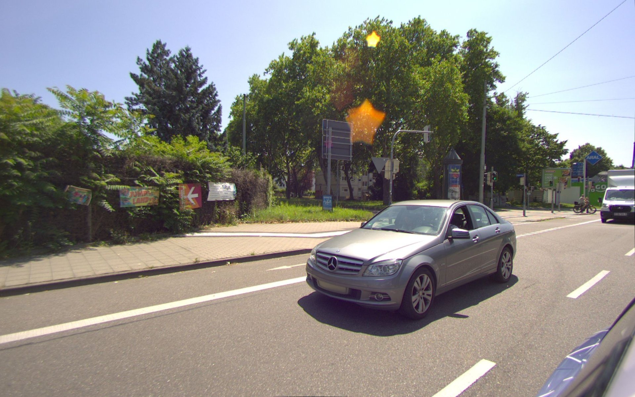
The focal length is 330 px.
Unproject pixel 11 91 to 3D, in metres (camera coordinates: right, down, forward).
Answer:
(-7.27, -2.40, 7.89)

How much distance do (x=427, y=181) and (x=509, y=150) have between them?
2433 centimetres

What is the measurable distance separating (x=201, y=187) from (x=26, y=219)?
5161 mm

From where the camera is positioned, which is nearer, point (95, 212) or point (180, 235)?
point (95, 212)

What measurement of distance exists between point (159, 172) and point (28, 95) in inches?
144

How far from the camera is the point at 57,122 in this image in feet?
28.9

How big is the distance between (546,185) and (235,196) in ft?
163

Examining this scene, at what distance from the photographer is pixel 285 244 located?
9.41 meters

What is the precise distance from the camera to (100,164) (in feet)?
28.3

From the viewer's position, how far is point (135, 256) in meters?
7.42

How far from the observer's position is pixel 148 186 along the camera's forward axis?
9.79 meters

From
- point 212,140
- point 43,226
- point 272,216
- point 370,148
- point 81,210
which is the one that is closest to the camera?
point 43,226

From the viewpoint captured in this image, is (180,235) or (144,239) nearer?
(144,239)

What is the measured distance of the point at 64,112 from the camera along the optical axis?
8.30 metres

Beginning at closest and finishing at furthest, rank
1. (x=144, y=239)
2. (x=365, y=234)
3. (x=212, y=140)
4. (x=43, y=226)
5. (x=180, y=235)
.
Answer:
(x=365, y=234) < (x=43, y=226) < (x=144, y=239) < (x=180, y=235) < (x=212, y=140)

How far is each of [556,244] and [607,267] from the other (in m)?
3.68

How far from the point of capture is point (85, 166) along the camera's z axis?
858cm

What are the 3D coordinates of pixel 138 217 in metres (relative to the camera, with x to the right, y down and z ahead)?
(-5.13, 0.65, 9.61)

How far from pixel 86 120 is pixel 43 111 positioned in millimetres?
1238

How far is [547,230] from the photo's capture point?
14905 mm

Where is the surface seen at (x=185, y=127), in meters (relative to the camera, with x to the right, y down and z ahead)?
(-11.26, -5.70, 28.87)

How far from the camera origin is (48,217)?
7.99 meters

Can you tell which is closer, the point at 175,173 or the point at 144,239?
the point at 144,239
